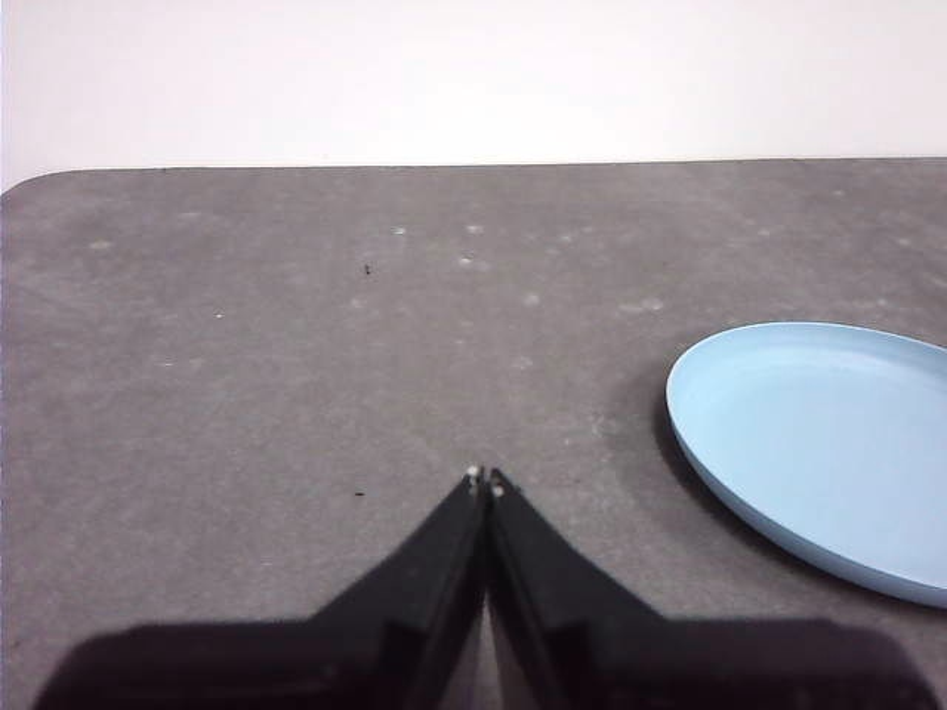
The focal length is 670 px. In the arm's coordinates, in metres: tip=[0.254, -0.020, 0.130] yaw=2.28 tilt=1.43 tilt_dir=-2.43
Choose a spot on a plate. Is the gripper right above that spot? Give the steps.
Plate: pixel (830, 444)
Going straight down, the gripper lands: below the picture
Error right in the picture: about 0.175 m
Error up in the picture: about 0.170 m
Picture right, in the arm's axes = (cos(yaw), sin(yaw)) = (cos(2.28), sin(2.28)) = (-0.651, 0.759)
Picture up, in the arm's axes = (-sin(yaw), cos(yaw)) = (-0.759, -0.651)
Move = error right * picture right + error up * picture up = 0.175 * (-0.651, 0.759) + 0.170 * (-0.759, -0.651) = (-0.243, 0.022) m
Goal = tip + move = (0.254, -0.020) + (-0.243, 0.022) = (0.011, 0.002) m
Length of the move = sqrt((-0.243)^2 + 0.022^2) = 0.244 m
Lined up (within 0.02 m)? 0.244 >= 0.02, so no
